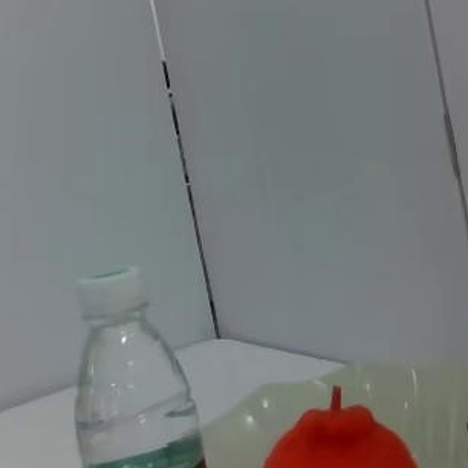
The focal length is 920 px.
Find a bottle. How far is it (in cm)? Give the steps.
Pixel: (141, 399)
Edge pixels: (75, 402), (188, 384)
Size in the image = √((188 − 75)² + (402 − 384)²) = 114 px
True size ≈ 5.5 cm
Depth = focal length × true size / size in the image = 920 × 5.5 / 114 = 44.4 cm
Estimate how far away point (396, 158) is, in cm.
73.8
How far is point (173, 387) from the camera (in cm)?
44.6
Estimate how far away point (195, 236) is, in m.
1.02
